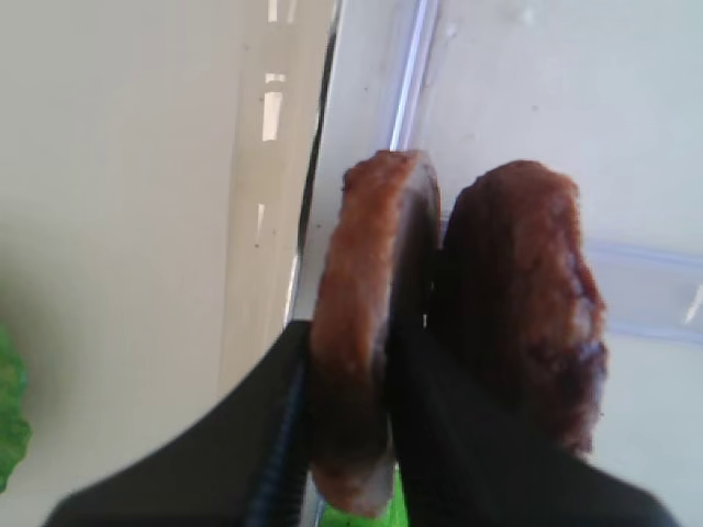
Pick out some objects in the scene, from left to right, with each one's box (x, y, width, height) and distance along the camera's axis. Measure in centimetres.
1. green lettuce: [0, 327, 31, 166], 17.9 cm
2. clear plastic container: [295, 0, 408, 525], 17.2 cm

